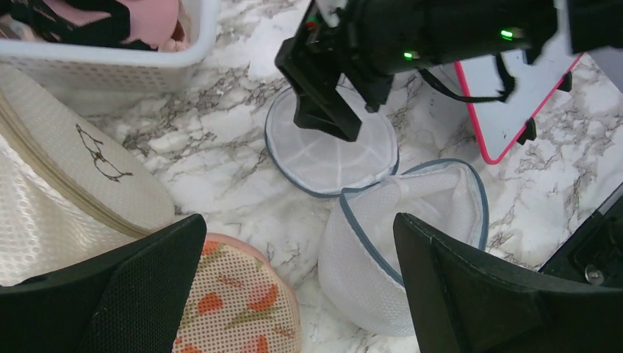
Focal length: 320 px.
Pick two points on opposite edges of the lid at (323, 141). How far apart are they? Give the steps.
Physical size ≈ 15.9 cm
Edge pixels: (266, 144), (396, 138)
Size in pixels = sqrt((396 - 266)^2 + (144 - 138)^2) = 130 px
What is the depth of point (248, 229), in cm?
33.5
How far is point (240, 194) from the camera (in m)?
0.34
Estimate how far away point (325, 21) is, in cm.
21.4
